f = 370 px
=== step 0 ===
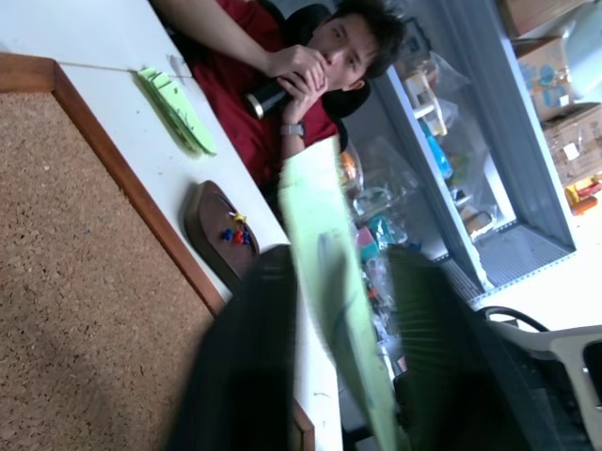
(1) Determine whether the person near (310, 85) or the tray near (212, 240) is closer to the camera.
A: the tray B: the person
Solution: A
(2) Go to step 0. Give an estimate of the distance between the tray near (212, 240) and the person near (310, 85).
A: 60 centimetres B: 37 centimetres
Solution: A
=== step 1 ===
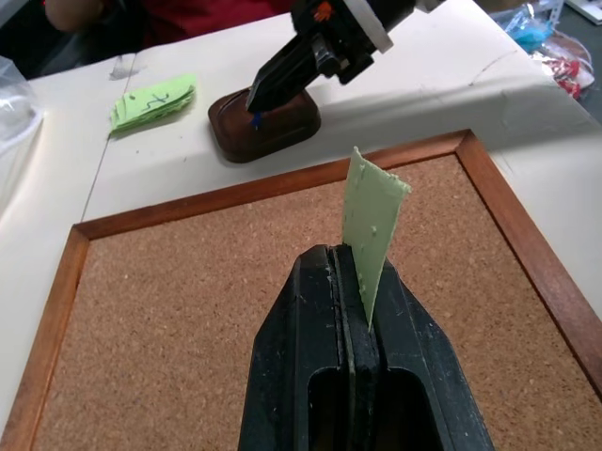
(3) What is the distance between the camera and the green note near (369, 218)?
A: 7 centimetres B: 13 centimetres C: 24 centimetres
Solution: A
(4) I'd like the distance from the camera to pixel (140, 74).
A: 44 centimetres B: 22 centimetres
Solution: A
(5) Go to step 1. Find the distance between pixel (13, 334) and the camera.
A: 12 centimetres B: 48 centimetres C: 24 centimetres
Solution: C
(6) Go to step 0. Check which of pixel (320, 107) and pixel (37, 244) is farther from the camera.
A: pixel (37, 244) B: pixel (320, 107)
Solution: B
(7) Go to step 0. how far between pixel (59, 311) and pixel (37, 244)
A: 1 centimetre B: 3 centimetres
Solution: B
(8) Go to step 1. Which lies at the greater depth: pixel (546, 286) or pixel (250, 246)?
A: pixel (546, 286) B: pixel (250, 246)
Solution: B
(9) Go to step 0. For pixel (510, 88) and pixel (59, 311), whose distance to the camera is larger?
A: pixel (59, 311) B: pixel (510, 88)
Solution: B
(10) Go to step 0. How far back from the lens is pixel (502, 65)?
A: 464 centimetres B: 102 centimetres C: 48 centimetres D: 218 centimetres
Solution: B
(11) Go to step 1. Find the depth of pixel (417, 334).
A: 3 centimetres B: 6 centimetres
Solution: B
